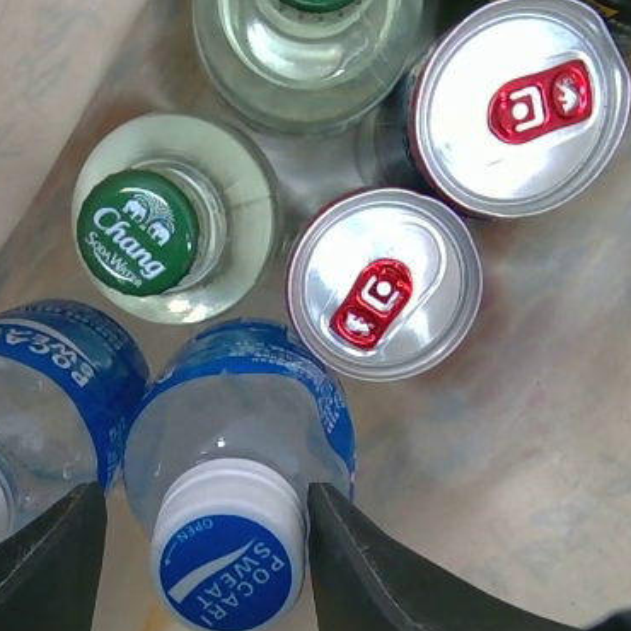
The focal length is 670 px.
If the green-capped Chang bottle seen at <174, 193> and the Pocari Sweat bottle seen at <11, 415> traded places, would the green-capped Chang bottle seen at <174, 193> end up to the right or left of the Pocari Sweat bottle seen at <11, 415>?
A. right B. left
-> B
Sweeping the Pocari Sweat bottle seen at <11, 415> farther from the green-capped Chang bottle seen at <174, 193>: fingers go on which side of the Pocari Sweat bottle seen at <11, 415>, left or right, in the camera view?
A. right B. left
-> A
